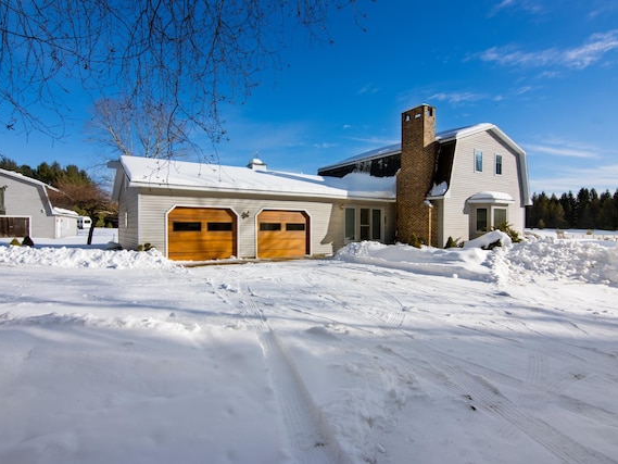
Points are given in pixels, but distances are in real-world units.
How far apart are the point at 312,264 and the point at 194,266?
391cm

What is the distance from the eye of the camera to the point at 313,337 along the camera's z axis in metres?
3.76

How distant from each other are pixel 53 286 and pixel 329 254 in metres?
9.67

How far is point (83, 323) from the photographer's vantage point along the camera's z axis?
343 centimetres

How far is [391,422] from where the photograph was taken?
7.44ft

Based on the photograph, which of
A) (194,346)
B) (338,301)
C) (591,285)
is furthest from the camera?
(591,285)

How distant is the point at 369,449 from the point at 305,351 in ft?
4.63

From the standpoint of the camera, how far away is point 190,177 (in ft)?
38.3

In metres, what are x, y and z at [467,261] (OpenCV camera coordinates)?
(4.61, 0.85, 9.31)

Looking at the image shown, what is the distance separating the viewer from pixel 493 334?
13.9 ft

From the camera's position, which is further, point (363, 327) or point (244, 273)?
point (244, 273)

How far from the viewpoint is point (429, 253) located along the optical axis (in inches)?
406

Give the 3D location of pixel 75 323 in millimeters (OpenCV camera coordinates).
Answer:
(-2502, 977, 3419)

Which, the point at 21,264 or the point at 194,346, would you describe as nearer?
the point at 194,346

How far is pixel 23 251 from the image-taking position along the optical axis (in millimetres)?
10013

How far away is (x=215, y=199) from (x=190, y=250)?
2.07m

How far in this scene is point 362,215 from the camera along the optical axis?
14.8 metres

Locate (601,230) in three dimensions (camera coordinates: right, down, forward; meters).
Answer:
(40.77, -0.15, 44.71)

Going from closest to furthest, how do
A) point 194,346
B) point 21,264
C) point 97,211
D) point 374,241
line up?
point 194,346, point 21,264, point 374,241, point 97,211

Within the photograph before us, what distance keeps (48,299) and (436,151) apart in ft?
46.9

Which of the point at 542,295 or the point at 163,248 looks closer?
the point at 542,295

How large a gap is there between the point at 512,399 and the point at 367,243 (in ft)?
33.5

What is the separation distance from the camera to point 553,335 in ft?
14.0
